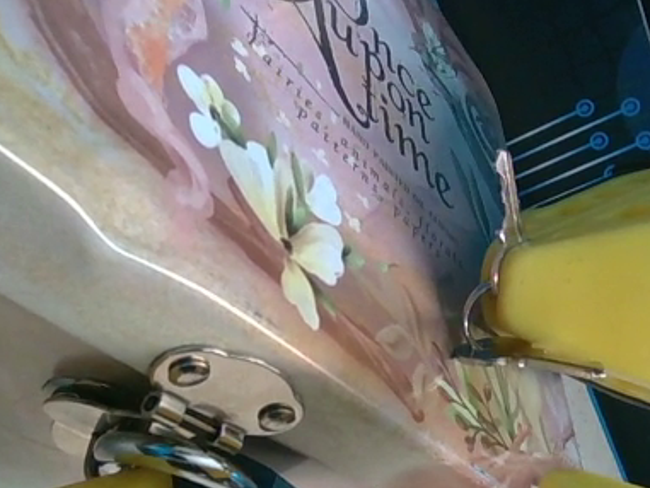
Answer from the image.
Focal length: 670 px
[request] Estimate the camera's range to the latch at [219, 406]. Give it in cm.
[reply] Around 8.3 cm
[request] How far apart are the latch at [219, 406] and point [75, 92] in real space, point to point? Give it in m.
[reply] Around 0.041 m
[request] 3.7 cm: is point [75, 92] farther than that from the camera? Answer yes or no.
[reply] Yes
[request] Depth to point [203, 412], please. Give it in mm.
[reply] Around 83 mm
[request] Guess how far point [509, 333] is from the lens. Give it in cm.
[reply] Around 12.2 cm
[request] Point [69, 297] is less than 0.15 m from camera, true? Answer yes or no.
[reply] Yes
